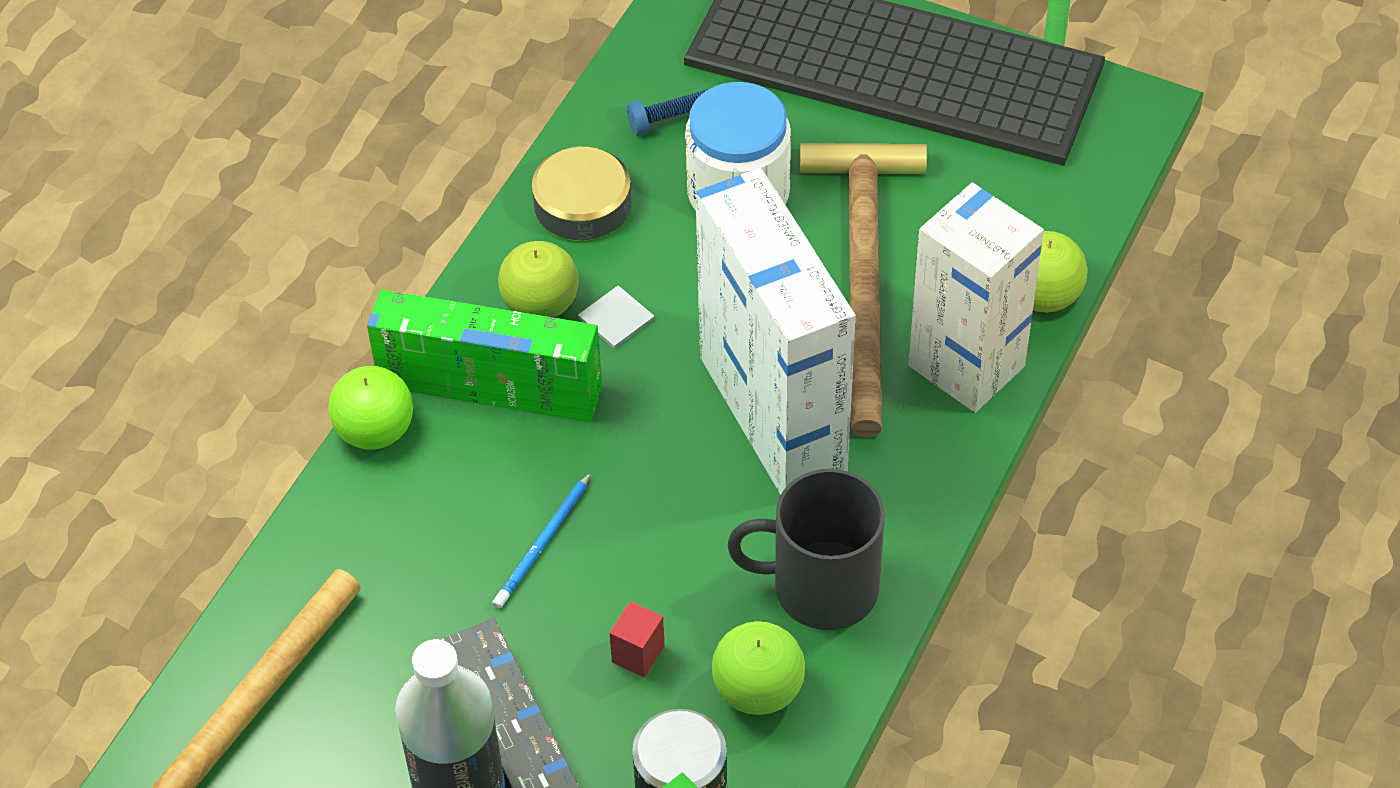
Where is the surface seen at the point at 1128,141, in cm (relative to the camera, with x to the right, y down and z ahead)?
(38.0, -22.4, 233.2)

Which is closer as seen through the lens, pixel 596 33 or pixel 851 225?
pixel 851 225

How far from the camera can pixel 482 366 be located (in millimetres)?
2128

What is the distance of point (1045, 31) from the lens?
3.404 m

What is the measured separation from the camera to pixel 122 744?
1.988 metres

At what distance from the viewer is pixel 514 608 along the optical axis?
6.740 feet

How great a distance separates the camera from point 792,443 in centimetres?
204.7

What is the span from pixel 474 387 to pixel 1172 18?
1.696 m

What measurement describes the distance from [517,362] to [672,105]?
345 millimetres

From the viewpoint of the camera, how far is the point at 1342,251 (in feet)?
10.846

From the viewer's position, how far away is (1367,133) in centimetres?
342.2

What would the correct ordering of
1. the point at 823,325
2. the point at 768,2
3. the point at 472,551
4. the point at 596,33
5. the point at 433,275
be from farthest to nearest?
the point at 596,33
the point at 433,275
the point at 768,2
the point at 472,551
the point at 823,325

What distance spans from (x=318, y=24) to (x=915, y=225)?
1514 mm

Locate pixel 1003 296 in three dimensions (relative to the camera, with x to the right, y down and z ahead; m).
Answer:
(0.237, -0.076, 2.058)

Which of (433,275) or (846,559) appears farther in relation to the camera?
(433,275)

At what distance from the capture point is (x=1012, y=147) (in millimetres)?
2319

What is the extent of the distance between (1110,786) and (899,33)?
93.1 centimetres

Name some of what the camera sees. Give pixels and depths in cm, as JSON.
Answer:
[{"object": "box", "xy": [974, 296], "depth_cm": 204.9}]
